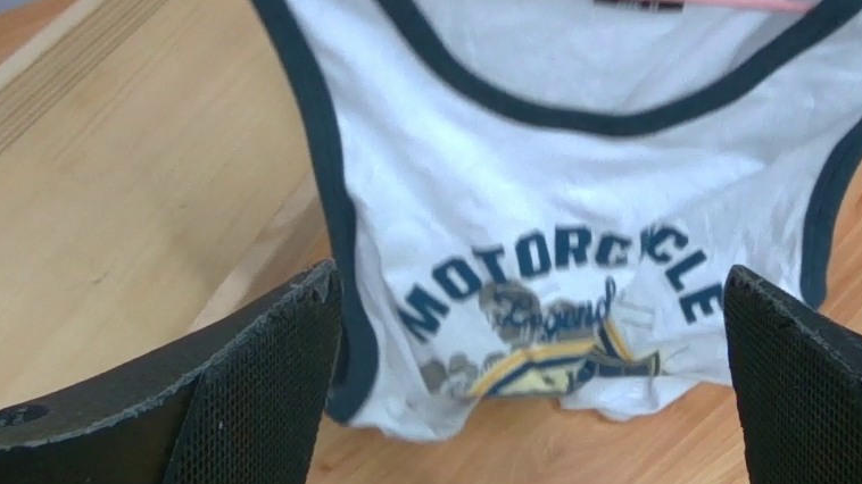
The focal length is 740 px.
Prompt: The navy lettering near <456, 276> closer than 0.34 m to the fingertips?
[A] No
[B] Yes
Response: [B]

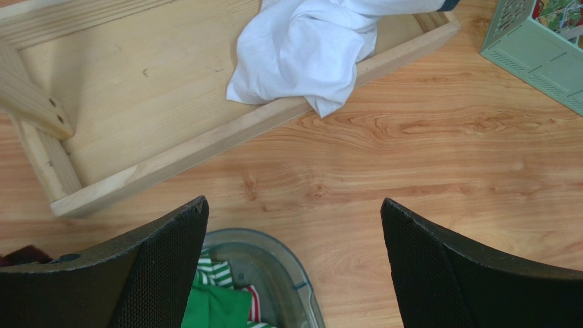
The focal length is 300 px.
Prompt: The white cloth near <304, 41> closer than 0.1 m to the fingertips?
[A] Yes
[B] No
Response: [B]

